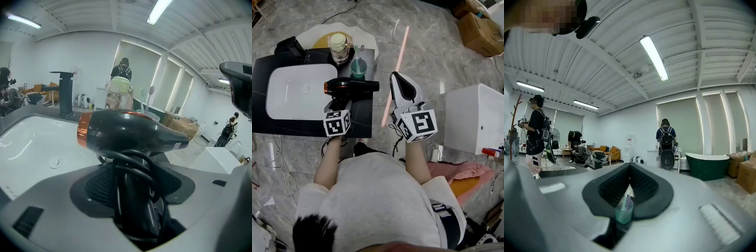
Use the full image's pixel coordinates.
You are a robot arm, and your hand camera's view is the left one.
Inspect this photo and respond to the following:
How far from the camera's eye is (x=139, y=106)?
2124mm

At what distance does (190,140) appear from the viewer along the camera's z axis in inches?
78.21

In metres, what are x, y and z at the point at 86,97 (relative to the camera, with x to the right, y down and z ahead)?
(-1.352, -0.961, 2.315)

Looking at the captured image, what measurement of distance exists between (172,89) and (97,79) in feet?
9.621

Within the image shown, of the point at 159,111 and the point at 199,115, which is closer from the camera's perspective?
the point at 159,111

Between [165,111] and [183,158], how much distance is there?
185.2cm

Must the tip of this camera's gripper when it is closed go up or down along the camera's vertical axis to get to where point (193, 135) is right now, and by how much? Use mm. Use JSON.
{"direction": "down", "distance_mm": 258}

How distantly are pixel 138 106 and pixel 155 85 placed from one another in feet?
4.207

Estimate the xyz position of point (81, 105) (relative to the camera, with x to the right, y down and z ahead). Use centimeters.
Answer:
(-154.2, -69.4, 236.6)

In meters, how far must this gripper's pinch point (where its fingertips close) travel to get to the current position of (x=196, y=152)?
2.528

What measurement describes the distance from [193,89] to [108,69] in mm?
3826

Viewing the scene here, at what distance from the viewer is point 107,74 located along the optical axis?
7.397ft

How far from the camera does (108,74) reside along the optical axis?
7.385 ft

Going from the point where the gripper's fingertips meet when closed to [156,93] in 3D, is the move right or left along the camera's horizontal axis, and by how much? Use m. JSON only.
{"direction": "right", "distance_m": 1.176}

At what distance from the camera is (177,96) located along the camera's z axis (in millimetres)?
2728

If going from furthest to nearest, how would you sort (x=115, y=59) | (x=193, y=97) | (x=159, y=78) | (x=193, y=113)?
(x=193, y=113)
(x=193, y=97)
(x=159, y=78)
(x=115, y=59)

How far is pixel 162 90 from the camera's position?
8.583 ft

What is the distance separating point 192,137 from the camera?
1.845m

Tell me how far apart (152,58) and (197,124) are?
2.811m

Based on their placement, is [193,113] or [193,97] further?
[193,113]

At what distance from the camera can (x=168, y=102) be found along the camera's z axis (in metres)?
2.859

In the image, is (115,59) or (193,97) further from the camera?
(193,97)

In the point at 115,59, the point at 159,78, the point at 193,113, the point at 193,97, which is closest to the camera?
the point at 115,59

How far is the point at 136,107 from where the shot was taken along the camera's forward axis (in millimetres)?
2273

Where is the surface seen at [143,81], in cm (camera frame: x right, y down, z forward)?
(62.4, -171.0, 249.6)

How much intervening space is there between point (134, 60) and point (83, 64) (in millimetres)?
1758

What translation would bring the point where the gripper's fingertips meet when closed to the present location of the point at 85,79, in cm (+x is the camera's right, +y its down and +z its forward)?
(-145.3, -165.4, 211.8)
